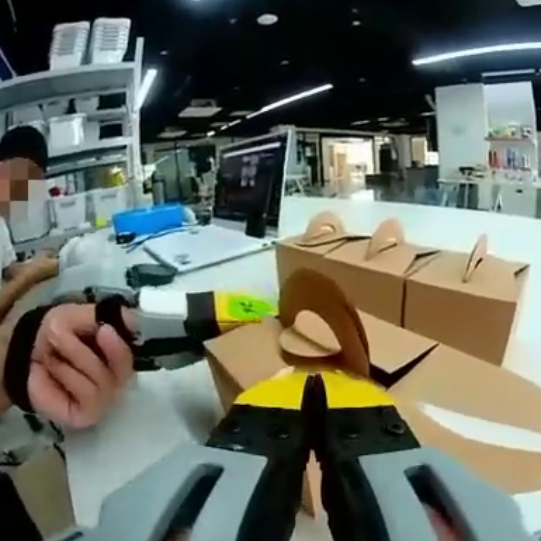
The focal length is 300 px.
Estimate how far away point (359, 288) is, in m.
0.281
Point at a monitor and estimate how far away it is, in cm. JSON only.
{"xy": [252, 163], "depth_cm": 74.1}
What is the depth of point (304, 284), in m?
0.143
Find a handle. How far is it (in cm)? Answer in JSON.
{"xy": [308, 290], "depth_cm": 14.2}
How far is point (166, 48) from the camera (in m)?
2.891
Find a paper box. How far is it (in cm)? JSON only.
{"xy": [464, 297], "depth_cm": 20.0}
